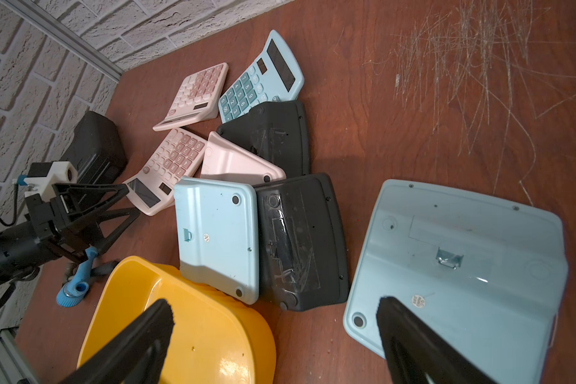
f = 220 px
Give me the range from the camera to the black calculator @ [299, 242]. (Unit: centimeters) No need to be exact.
20 centimeters
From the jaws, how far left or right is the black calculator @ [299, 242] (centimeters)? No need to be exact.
2 centimeters to the right
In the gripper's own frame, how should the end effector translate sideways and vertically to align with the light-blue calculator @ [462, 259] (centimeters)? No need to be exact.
14 centimeters to the right, 3 centimeters down
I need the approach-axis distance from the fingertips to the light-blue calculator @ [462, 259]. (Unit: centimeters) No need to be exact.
6 centimeters
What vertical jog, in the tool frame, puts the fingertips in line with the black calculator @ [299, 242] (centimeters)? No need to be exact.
4 centimeters down
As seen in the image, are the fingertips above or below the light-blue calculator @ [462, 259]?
below
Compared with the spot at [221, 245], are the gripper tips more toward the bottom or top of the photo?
bottom
